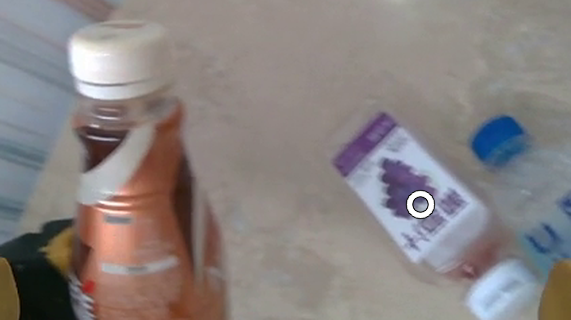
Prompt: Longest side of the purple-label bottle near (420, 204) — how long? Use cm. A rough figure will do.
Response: 14

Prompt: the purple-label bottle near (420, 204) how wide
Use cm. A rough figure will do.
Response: 6

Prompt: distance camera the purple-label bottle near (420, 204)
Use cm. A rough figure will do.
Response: 33

